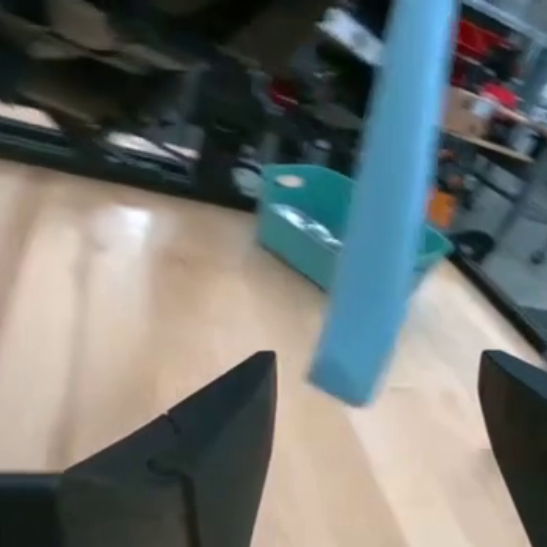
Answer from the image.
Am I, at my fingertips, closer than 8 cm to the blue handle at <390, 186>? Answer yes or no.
Yes

